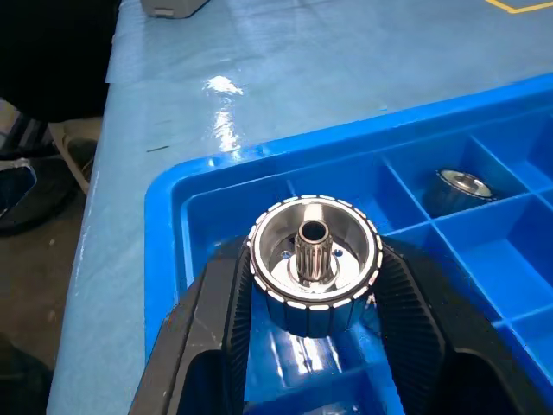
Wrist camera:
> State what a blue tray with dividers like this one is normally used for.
It is normally used for sorting and storing small parts in separate compartments.
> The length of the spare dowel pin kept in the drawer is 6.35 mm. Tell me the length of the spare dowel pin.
6.35 mm
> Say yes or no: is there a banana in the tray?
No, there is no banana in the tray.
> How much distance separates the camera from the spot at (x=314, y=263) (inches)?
3.4 inches
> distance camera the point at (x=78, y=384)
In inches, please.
6.1 inches
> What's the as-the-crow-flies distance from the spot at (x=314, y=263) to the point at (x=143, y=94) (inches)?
11.6 inches
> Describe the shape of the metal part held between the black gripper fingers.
It is a round, cup-like cylinder with a smaller hollow post in its center.
